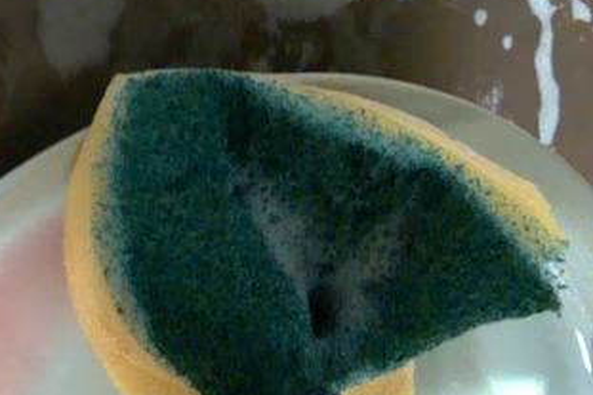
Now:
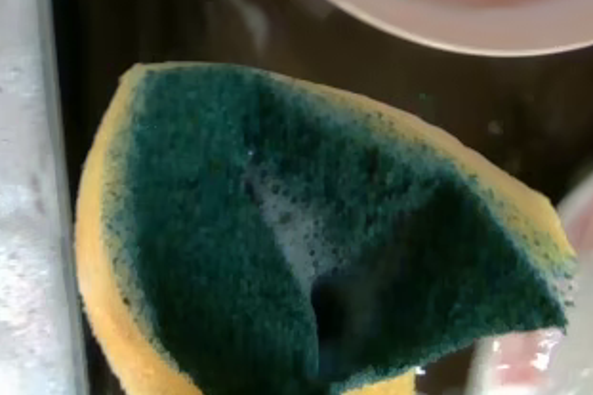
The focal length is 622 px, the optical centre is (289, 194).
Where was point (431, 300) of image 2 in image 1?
moved
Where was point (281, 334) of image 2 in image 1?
moved
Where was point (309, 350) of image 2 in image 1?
moved
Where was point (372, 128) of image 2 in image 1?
moved
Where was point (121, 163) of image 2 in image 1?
moved
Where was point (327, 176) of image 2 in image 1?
moved
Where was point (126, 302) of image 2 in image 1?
moved
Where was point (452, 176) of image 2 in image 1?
moved
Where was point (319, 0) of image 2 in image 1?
out of view
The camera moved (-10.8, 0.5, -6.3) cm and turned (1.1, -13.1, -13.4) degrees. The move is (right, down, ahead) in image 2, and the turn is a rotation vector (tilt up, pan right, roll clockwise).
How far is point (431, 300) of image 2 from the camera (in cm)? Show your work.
Same point in image 1: it moved, so can't triangulate
Depth by eye ≈ 9.1 cm
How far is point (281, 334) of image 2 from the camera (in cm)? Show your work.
Same point in image 1: it moved, so can't triangulate
Depth by eye ≈ 8.8 cm
